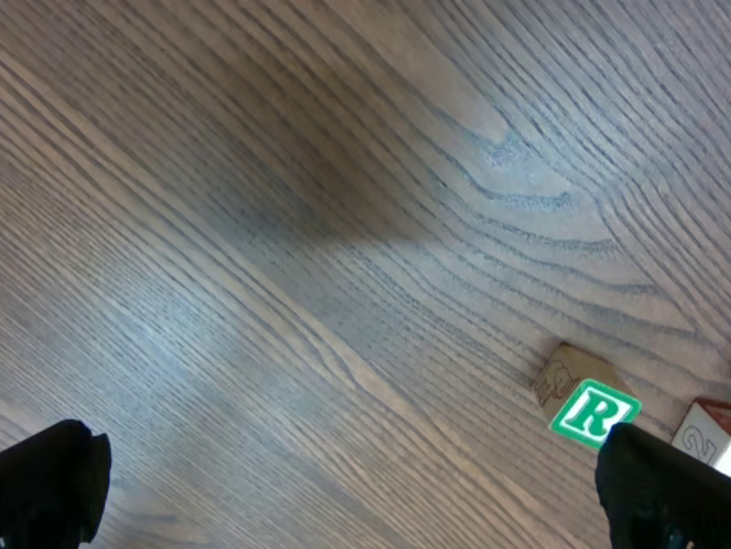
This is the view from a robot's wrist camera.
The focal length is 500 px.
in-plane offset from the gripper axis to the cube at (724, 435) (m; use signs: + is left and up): (-0.177, -0.091)
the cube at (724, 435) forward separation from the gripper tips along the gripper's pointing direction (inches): 3.8
